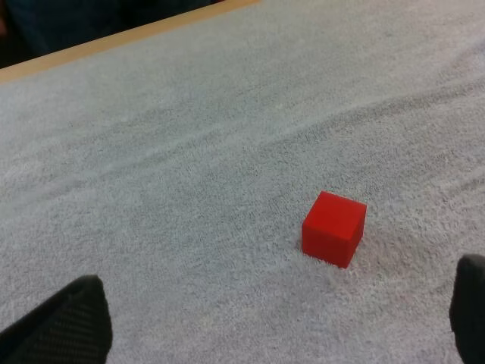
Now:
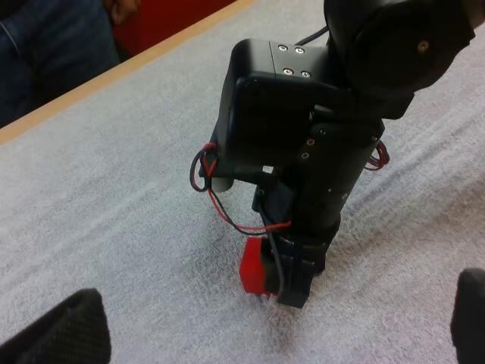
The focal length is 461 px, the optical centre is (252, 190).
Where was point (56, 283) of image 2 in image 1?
[96, 204]
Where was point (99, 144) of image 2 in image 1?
[172, 77]
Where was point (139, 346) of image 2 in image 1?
[169, 287]
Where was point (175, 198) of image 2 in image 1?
[240, 144]
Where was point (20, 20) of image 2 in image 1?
out of view
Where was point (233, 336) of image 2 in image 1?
[277, 302]
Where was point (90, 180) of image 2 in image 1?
[155, 109]
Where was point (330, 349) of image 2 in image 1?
[392, 346]
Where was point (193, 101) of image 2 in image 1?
[280, 51]
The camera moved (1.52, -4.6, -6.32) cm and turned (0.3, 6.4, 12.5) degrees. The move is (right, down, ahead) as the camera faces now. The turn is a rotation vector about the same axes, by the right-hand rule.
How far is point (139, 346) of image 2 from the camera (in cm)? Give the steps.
Same point in image 1: (169, 287)
Lens distortion: small
With the camera's turn undone = (169, 287) rotated by (-0.3, -6.4, -12.5) degrees = (139, 314)
Parallax in y = 314 - 346 = -32 px
Pixels from centre = 314 - 190 = 124 px
Depth = (focal length * move down - pixels from centre * move ahead) / parallax = (461 * (-4.6) - 124 * (-6.32)) / (-32) = (-2120.6 - (-783.68)) / (-32) = -1336.92 / (-32) = 41.8 cm
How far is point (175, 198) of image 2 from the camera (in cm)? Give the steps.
Same point in image 1: (240, 144)
Lens distortion: small
With the camera's turn undone = (240, 144) rotated by (-0.3, -6.4, -12.5) degrees = (179, 155)
Parallax in y = 155 - 198 = -43 px
Pixels from centre = 155 - 190 = -35 px
Depth = (focal length * move down - pixels from centre * move ahead) / parallax = (461 * (-4.6) - (-35) * (-6.32)) / (-43) = (-2120.6 - 221.2) / (-43) = -2341.8 / (-43) = 54.5 cm
